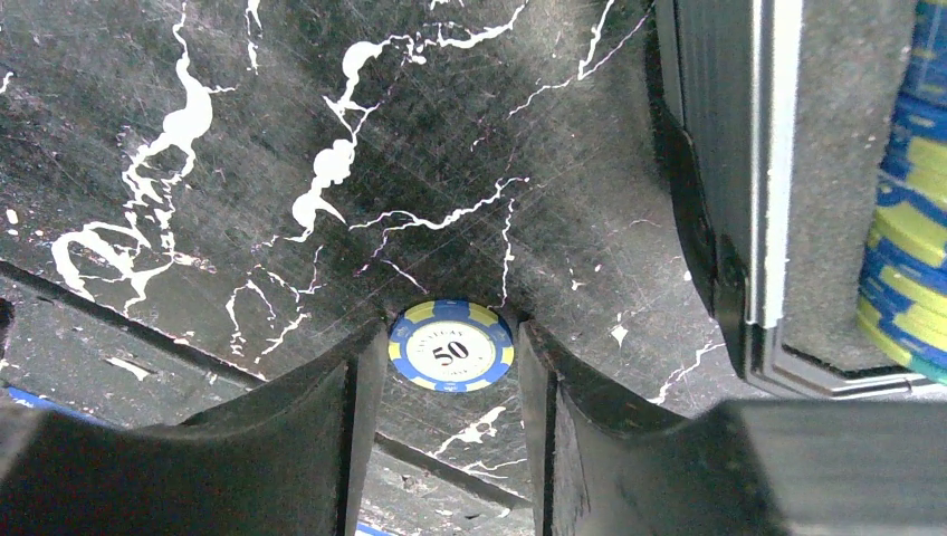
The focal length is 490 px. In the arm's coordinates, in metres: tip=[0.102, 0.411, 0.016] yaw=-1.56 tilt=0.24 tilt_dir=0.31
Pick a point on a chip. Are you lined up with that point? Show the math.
Chip: pixel (451, 340)
Going straight down, the gripper lands at: (448, 330)
Error right in the image ≈ 0.001 m
Error up in the image ≈ -0.002 m
Image right, in the arm's axes = (cos(yaw), sin(yaw)) = (cos(-1.56), sin(-1.56)) = (0.011, -1.000)
Image up, in the arm's axes = (-sin(yaw), cos(yaw)) = (1.000, 0.011)
Move = error right * image right + error up * image up = 0.001 * (0.011, -1.000) + (-0.002) * (1.000, 0.011) = (-0.002, -0.001) m
Goal = tip + move = (0.102, 0.411) + (-0.002, -0.001) = (0.100, 0.410) m
Distance to move = sqrt((-0.002)^2 + (-0.001)^2) = 0.002 m
Lined up (within 0.02 m)? 0.002 < 0.02, so yes
